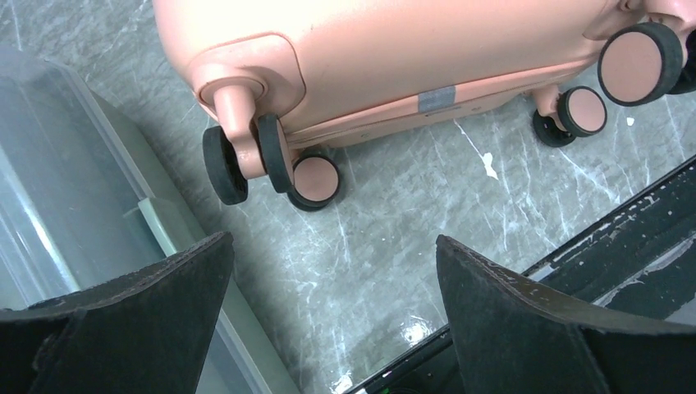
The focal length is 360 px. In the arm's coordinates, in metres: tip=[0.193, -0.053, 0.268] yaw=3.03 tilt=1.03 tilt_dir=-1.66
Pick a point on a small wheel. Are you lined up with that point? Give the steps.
Small wheel: pixel (641, 57)
Spot straight below the gripper: (348, 247)
Offset right in the image ~ 0.196 m
Offset up in the image ~ 0.125 m
Image right, in the arm's axes = (cos(yaw), sin(yaw)) = (cos(3.03), sin(3.03)) = (-0.994, 0.111)
Image up, in the arm's axes = (-sin(yaw), cos(yaw)) = (-0.111, -0.994)
Move = offset right * image right + offset up * image up = 0.196 * (-0.994, 0.111) + 0.125 * (-0.111, -0.994) = (-0.209, -0.102) m
Target = tip + move = (0.193, -0.053) + (-0.209, -0.102) = (-0.016, -0.155) m
Distance to move = sqrt((-0.209)**2 + (-0.102)**2) = 0.233 m
Lined up (within 0.02 m)? 0.233 >= 0.02, so no
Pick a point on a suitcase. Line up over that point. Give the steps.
Suitcase: pixel (310, 73)
Spot straight below the gripper: (348, 247)
Offset right in the image ~ -0.020 m
Offset up in the image ~ 0.104 m
Image right, in the arm's axes = (cos(yaw), sin(yaw)) = (cos(3.03), sin(3.03)) = (-0.994, 0.111)
Image up, in the arm's axes = (-sin(yaw), cos(yaw)) = (-0.111, -0.994)
Move = offset right * image right + offset up * image up = -0.020 * (-0.994, 0.111) + 0.104 * (-0.111, -0.994) = (0.008, -0.106) m
Target = tip + move = (0.193, -0.053) + (0.008, -0.106) = (0.201, -0.159) m
Distance to move = sqrt(0.008**2 + (-0.106)**2) = 0.106 m
Already lined up (within 0.02 m)? 0.106 >= 0.02, so no
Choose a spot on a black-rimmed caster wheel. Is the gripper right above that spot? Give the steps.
Black-rimmed caster wheel: pixel (231, 184)
Spot straight below the gripper: (348, 247)
Offset right in the image ~ -0.069 m
Offset up in the image ~ 0.036 m
Image right, in the arm's axes = (cos(yaw), sin(yaw)) = (cos(3.03), sin(3.03)) = (-0.994, 0.111)
Image up, in the arm's axes = (-sin(yaw), cos(yaw)) = (-0.111, -0.994)
Move = offset right * image right + offset up * image up = -0.069 * (-0.994, 0.111) + 0.036 * (-0.111, -0.994) = (0.065, -0.043) m
Target = tip + move = (0.193, -0.053) + (0.065, -0.043) = (0.258, -0.096) m
Distance to move = sqrt(0.065**2 + (-0.043)**2) = 0.078 m
Lined up (within 0.02 m)? 0.078 >= 0.02, so no
